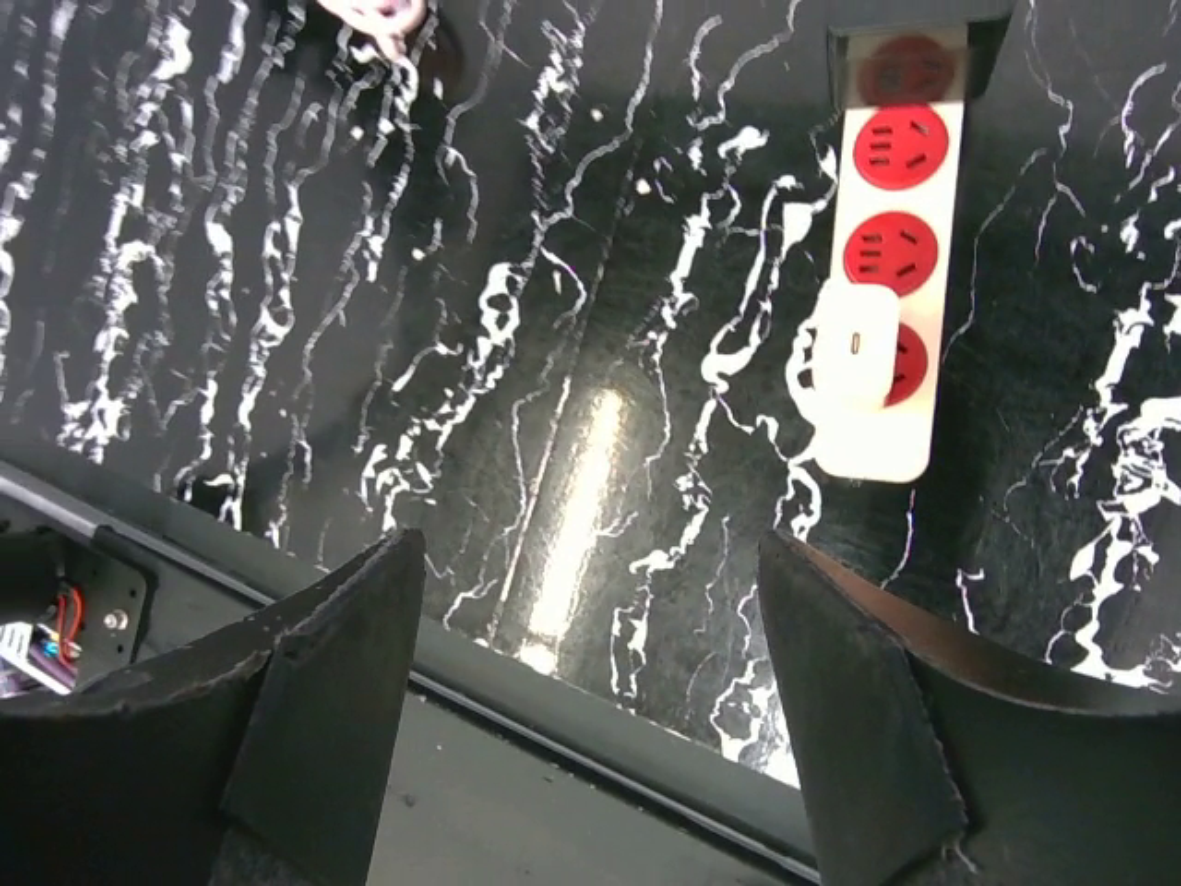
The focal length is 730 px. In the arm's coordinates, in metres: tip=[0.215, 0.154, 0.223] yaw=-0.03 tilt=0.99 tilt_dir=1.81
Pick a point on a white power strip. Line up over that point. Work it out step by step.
White power strip: at (888, 251)
Going straight down, the gripper lands at: (759, 519)
Offset right in the image ≈ 0.061 m
Offset up in the image ≈ 0.111 m
Image right, in the arm's axes = (cos(yaw), sin(yaw)) = (cos(-0.03), sin(-0.03)) = (1.000, -0.030)
Image up, in the arm's axes = (-sin(yaw), cos(yaw)) = (0.030, 1.000)
Move = offset right × image right + offset up × image up = 0.061 × (1.000, -0.030) + 0.111 × (0.030, 1.000) = (0.064, 0.109) m
New position = tip + move = (0.215, 0.154) + (0.064, 0.109) = (0.279, 0.263) m
Distance to move = √(0.064² + 0.109²) = 0.126 m
Lined up before the move (within 0.02 m)? 0.126 ≥ 0.02, so no
